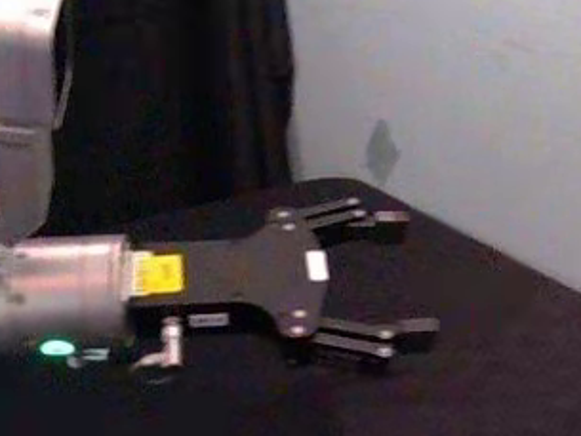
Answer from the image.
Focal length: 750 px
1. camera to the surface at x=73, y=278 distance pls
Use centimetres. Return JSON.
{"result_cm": 35.0}
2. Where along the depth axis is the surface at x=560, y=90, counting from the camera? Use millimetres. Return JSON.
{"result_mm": 576}
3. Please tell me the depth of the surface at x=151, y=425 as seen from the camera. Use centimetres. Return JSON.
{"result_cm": 48.0}
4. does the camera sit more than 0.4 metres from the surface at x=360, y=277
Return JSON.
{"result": true}
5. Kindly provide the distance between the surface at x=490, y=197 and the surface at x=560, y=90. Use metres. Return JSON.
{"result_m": 0.135}
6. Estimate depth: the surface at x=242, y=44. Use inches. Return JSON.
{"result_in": 37.6}
